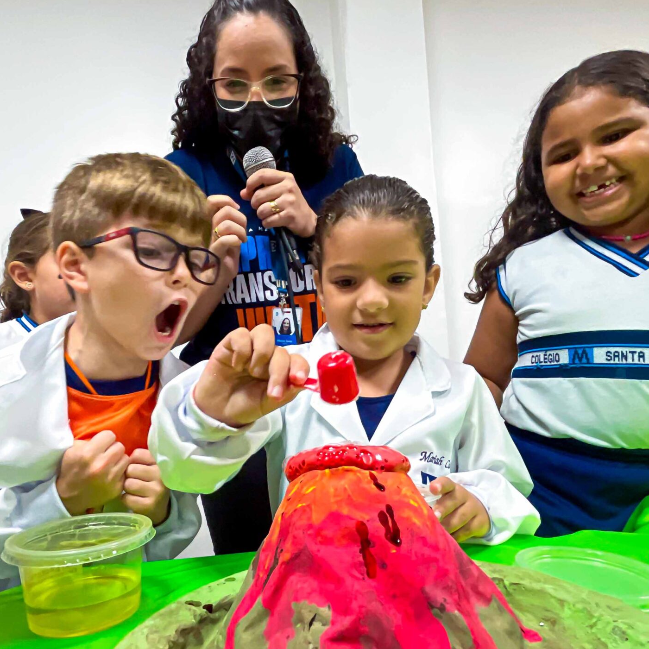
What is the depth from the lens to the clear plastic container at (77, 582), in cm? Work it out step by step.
Edges: (1, 555), (142, 555)
Real span parallel to the image plane ≈ 16.0 cm
Apparent span = 142 - 1 = 141 px
Focal length ≈ 520 px
Distance from the camera = focal length * real span / apparent span = 520 * 16.0 / 141 = 59.0 cm
